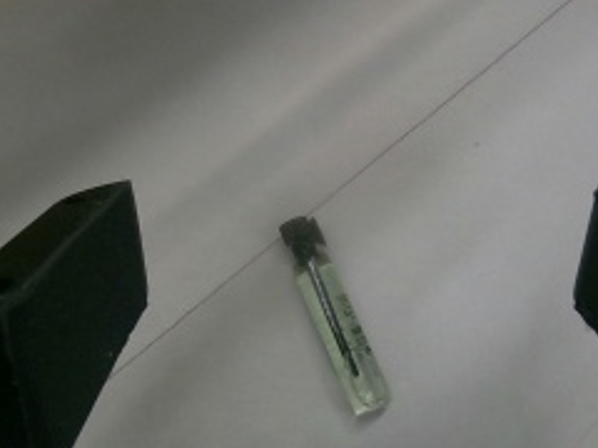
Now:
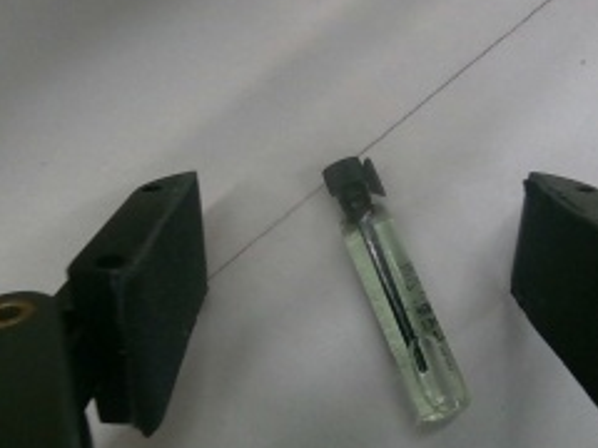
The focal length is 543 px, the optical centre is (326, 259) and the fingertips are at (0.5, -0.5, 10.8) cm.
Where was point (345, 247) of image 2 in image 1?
[296, 284]
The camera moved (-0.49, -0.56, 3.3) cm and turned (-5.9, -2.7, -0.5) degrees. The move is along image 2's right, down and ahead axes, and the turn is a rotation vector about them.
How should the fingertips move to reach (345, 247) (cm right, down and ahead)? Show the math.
Match in image 1: (296, 284)
Lens distortion: small
With the camera's turn undone = (296, 284) rotated by (5.9, 2.7, 0.5) degrees = (322, 228)
Shift in x = 322 - 345 = -23 px
Pixels from centre = 322 - 326 = -4 px
Depth = (focal length * move right - pixels from centre * move ahead) / shift = (543 * (-0.49) - (-4) * 3.3) / (-23) = (-266.07 - (-13.2)) / (-23) = -252.87 / (-23) = 11.0 cm
Right of the camera = (x - centre x) * depth / focal length = (345 - 326) * 11.0 / 543 = 0.4 cm
Down from the camera = (y - centre y) * depth / focal length = (247 - 259) * 11.0 / 543 = -0.2 cm
From the fingertips = (right, down, depth) - fingertips = (0.4, -0.2, 11.0) - (0.5, -0.5, 10.8) = (-0.1, 0.3, 0.2) cm
Between the fingers? yes
